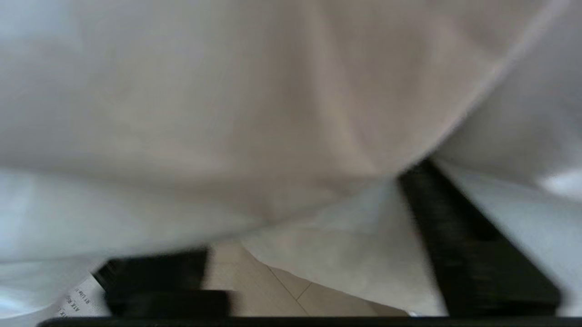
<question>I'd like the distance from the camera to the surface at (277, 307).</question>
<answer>57.4 cm</answer>
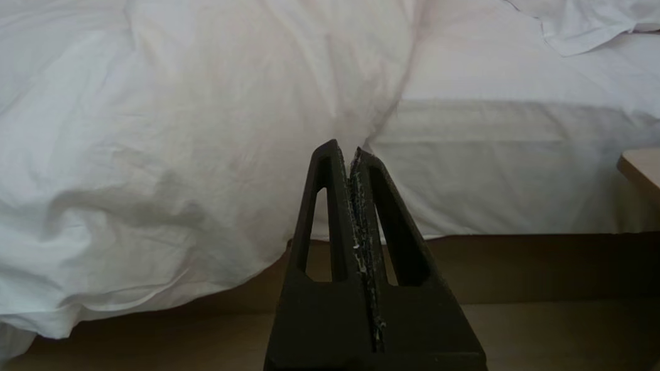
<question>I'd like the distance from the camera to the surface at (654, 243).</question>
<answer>83.3 cm</answer>
